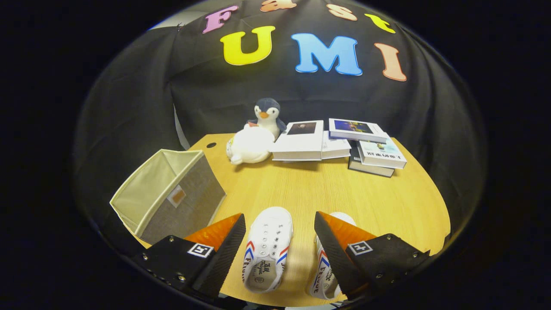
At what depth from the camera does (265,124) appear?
550mm

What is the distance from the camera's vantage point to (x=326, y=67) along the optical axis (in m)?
0.540

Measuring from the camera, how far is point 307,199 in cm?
35.0

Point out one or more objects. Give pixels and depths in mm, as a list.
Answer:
- penguin plush [267,114]: 516 mm
- grey fabric storage box [170,196]: 184 mm
- wooden table [353,193]: 341 mm
- white plush toy [249,146]: 460 mm

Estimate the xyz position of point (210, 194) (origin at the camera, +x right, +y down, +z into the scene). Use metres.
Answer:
(-0.171, 0.096, 0.312)

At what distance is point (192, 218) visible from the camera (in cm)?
23.9

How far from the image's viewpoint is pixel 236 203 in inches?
14.40

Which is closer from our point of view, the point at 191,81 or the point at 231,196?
the point at 231,196

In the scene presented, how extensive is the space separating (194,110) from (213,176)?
0.776m

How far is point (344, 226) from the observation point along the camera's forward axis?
104 millimetres

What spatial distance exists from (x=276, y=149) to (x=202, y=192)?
0.268m

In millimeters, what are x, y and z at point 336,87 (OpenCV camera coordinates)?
(297, -436, 601)

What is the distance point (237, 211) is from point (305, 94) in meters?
0.687

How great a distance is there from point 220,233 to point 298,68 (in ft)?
2.597

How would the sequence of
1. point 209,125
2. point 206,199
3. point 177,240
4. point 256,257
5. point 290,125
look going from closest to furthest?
point 177,240, point 256,257, point 206,199, point 290,125, point 209,125

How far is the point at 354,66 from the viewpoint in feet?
1.613

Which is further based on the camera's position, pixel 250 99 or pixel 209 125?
pixel 209 125

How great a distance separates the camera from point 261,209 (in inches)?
13.43
